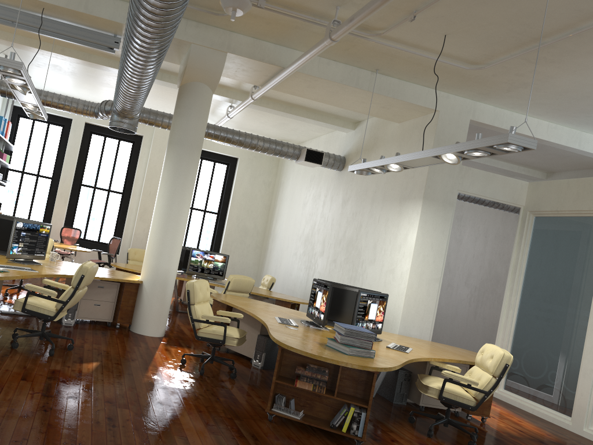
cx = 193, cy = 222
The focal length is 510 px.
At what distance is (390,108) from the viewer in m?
8.20

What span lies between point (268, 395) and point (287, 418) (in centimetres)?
66

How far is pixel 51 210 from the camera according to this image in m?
13.6

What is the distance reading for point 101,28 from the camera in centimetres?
725

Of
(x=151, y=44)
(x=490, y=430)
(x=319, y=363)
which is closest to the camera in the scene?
(x=319, y=363)

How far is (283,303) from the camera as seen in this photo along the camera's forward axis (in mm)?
9376

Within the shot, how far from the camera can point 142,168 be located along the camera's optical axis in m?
13.9

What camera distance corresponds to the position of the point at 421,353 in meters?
5.68

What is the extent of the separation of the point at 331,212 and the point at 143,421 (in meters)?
7.65

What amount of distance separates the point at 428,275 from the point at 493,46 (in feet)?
11.1

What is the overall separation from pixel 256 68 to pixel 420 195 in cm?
317

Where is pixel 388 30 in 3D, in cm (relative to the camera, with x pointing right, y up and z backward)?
(234, 229, -616)

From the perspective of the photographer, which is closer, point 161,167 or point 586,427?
point 586,427

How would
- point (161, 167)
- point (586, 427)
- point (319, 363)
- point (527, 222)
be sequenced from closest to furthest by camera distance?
point (319, 363) < point (586, 427) < point (527, 222) < point (161, 167)

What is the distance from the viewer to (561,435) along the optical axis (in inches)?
250

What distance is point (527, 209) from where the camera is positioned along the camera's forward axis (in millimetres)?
8074

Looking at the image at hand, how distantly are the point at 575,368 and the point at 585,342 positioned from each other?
401mm

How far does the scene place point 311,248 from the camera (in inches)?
447

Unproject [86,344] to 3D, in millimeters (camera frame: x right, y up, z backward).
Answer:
(-1279, -1453, -6119)

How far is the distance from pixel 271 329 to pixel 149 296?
8.42 ft

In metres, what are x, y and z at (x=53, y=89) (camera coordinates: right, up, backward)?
(-3.51, 3.32, -12.85)

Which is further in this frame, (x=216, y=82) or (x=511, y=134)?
(x=216, y=82)

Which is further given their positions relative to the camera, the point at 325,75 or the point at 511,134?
the point at 325,75
